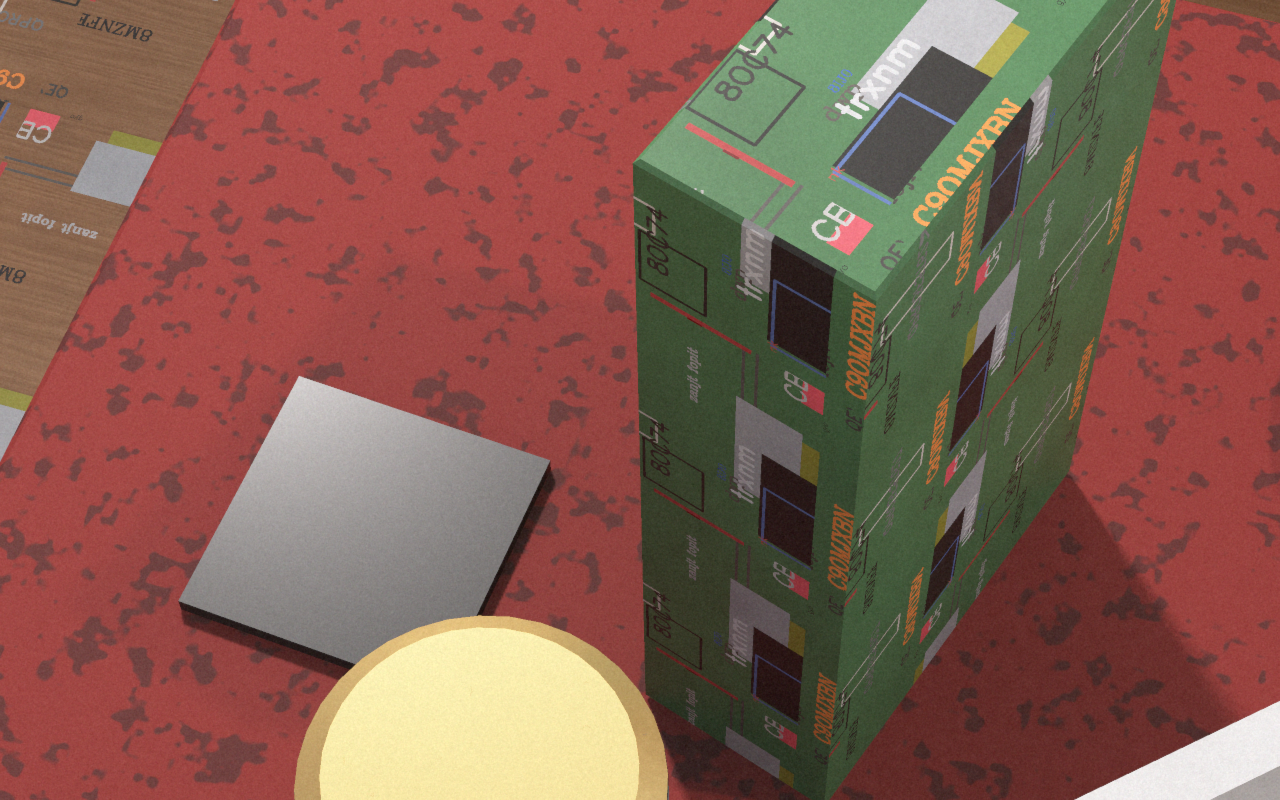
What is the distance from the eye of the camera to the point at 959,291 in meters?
0.434

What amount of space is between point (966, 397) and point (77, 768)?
193 millimetres

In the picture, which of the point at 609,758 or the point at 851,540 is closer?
the point at 609,758

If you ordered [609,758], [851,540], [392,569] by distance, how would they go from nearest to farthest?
[609,758], [851,540], [392,569]

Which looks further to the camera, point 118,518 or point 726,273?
point 118,518

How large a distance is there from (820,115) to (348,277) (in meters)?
0.216

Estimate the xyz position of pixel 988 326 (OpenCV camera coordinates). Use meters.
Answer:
(0.056, -0.012, 0.461)

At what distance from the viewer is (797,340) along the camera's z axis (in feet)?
1.375

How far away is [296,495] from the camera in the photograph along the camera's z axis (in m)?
0.579

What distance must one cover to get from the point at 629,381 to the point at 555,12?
0.100 metres

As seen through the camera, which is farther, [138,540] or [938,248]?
[138,540]

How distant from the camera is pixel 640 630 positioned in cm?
56.6

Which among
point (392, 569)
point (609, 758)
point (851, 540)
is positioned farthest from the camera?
point (392, 569)

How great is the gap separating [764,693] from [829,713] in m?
0.016

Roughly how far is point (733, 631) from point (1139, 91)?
0.392ft

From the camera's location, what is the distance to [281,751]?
0.553 meters

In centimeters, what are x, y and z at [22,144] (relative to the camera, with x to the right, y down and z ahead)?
(-35.9, -14.9, 167.3)

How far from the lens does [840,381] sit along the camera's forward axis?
0.420 metres

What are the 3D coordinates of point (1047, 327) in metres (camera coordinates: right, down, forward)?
(0.071, -0.013, 0.498)

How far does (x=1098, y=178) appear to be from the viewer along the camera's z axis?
474mm

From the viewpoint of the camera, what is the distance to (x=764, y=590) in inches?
19.26

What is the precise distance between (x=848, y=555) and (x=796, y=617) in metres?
0.032

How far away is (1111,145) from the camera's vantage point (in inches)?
18.49
